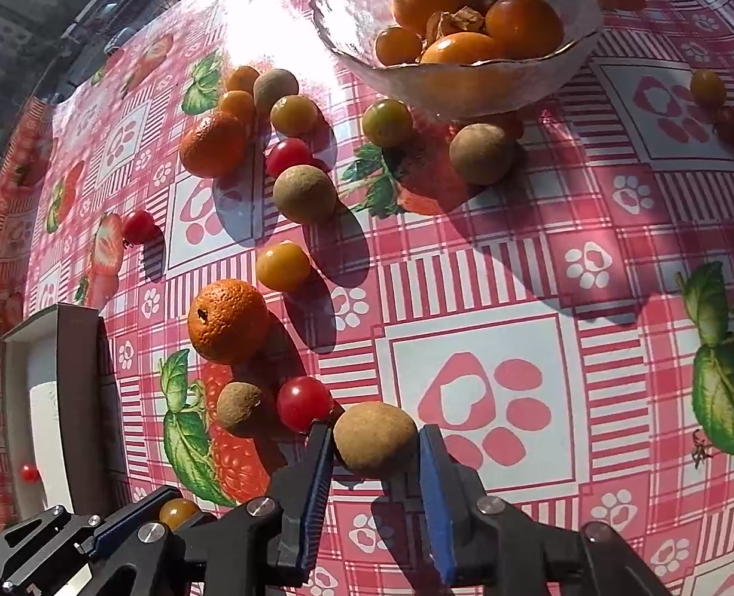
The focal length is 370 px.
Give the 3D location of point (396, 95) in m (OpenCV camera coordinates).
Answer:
(0.011, -0.082, 0.132)

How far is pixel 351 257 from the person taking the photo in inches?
6.02

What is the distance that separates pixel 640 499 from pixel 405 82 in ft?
0.582

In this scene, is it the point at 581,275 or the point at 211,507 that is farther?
the point at 211,507

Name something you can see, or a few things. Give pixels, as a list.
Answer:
- clear textured glass bowl [574, 51]

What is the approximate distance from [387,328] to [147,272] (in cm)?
16.1

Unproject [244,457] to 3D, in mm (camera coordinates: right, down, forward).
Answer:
(-58, 73, 154)

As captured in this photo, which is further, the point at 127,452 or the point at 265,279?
the point at 127,452

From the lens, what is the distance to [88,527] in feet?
0.353

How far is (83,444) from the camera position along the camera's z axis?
0.177 meters

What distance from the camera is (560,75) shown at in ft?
0.339

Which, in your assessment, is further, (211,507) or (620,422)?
(211,507)

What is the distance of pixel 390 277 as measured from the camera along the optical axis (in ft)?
0.478

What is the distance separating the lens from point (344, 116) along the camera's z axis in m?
0.171

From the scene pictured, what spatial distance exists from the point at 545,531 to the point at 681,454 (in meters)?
0.082

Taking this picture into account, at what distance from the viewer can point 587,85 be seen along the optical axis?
0.132 meters

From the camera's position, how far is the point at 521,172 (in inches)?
5.32

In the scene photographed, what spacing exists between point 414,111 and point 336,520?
18.6 cm
